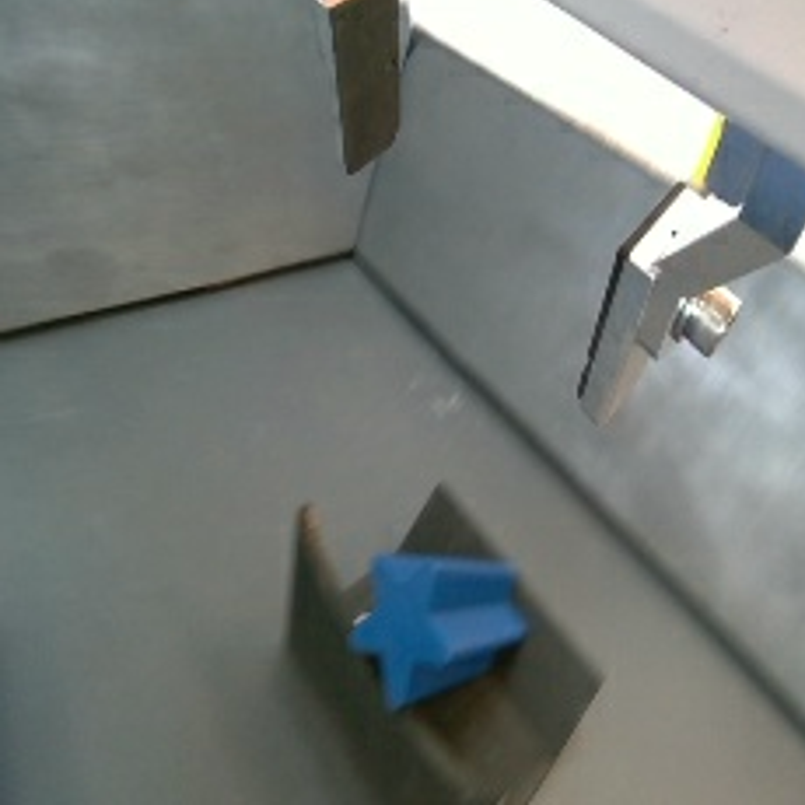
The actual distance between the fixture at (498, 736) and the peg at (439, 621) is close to 3.6 inches.
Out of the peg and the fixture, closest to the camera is the peg.
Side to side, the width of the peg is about 2.3 inches.
